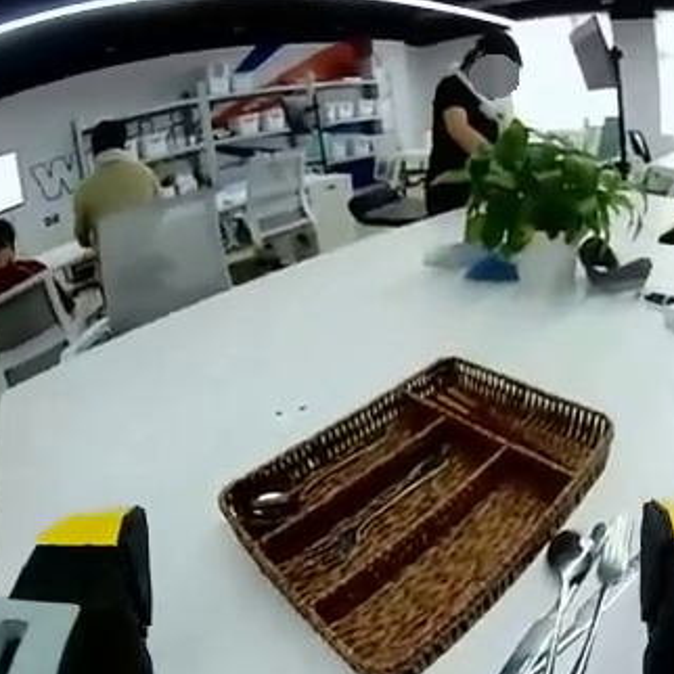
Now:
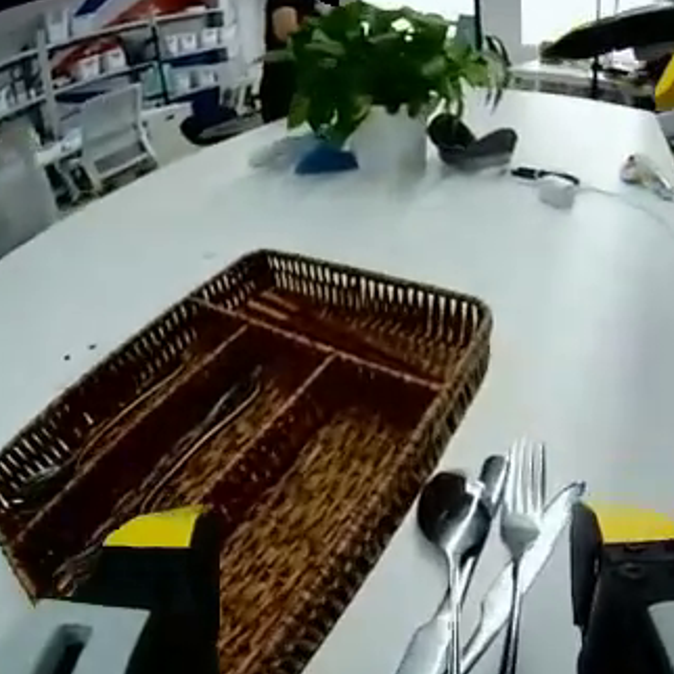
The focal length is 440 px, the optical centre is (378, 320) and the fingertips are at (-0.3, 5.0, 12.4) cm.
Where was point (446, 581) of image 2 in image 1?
[558, 595]
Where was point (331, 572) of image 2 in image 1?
[489, 581]
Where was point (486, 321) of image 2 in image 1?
[610, 431]
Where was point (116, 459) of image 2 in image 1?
[342, 496]
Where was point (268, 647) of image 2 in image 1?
[440, 622]
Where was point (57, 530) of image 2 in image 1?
[290, 538]
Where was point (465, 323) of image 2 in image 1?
[595, 431]
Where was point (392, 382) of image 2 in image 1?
[544, 468]
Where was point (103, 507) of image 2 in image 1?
[327, 526]
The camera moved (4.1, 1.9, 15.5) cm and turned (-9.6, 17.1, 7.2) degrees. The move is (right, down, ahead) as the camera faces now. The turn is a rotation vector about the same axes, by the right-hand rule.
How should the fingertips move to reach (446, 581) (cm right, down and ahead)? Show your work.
Match in image 1: (558, 595)
Lens distortion: too large to triangulate
Depth ≈ 21.0 cm
Right of the camera ≈ 3.7 cm
Down from the camera ≈ 14.4 cm
Offset = (right, down, depth) − fingertips = (3.7, 14.4, 21.0) − (-0.3, 5.0, 12.4) = (4.0, 9.4, 8.6) cm
Would the fingertips close on that exact spot? no
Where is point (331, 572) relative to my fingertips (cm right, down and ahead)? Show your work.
Match in image 1: (489, 581)
Lens distortion: too large to triangulate
Depth ≈ 17.9 cm
Right of the camera ≈ -2.2 cm
Down from the camera ≈ 11.7 cm
Offset = (right, down, depth) − fingertips = (-2.2, 11.7, 17.9) − (-0.3, 5.0, 12.4) = (-1.9, 6.7, 5.5) cm
Would the fingertips close on that exact spot? no
